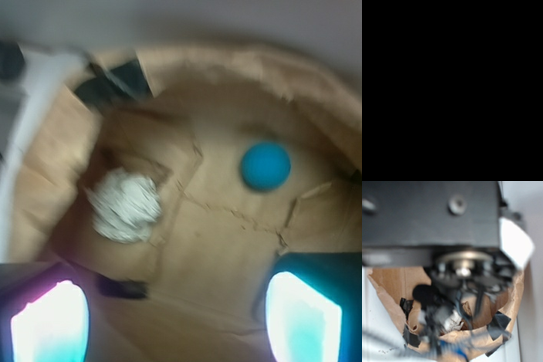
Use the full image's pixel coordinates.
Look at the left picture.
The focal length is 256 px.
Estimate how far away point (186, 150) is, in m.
0.237
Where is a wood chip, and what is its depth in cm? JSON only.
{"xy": [122, 288], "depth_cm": 23.6}
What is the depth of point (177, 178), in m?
0.238
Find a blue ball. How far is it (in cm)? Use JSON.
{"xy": [266, 165], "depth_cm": 21.3}
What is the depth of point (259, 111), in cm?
21.7
